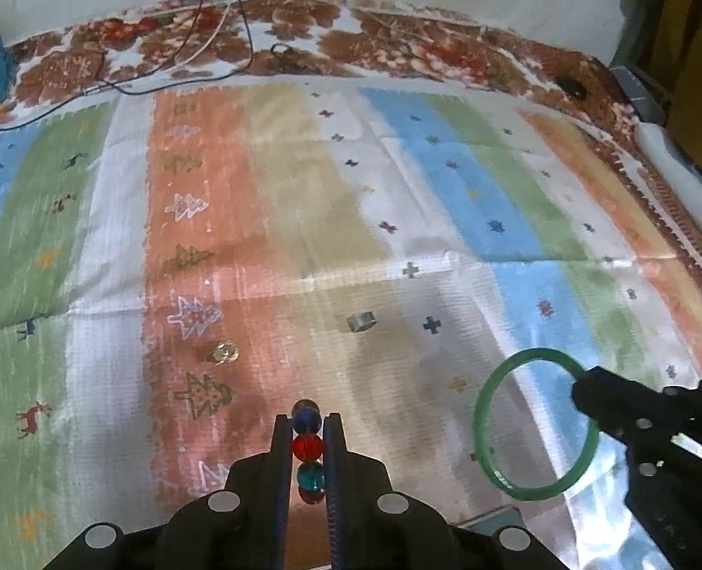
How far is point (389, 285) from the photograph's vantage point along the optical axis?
0.345 meters

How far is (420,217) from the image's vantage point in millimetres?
411

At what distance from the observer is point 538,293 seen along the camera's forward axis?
38.3cm

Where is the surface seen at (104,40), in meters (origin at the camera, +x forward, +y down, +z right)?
(0.572, -0.520, -0.470)

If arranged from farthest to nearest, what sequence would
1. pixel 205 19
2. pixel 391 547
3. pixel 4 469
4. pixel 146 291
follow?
pixel 205 19 → pixel 146 291 → pixel 4 469 → pixel 391 547

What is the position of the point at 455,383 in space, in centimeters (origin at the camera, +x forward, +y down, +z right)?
(30.0, 7.6, 8.4)

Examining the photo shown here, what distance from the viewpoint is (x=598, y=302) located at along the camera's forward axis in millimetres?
405

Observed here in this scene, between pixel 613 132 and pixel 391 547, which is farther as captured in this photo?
pixel 613 132

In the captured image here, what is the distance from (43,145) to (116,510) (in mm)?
477

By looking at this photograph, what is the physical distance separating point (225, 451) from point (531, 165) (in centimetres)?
57.9

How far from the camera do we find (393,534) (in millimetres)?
68

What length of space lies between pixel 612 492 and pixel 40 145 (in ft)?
2.506

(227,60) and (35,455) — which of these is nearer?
(35,455)

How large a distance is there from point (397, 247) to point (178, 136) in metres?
0.295

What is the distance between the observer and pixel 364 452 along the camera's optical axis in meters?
0.253

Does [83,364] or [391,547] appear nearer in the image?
[391,547]

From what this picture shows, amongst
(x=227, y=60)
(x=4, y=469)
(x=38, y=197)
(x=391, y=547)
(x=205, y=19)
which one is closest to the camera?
(x=391, y=547)

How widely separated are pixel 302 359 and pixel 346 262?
0.102m

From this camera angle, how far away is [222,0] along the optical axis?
0.676 m

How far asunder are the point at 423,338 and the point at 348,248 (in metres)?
0.107

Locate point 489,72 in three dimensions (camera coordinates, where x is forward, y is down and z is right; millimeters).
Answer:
(765, -484, 320)

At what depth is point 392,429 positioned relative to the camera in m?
0.269

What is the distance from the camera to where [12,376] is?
218mm
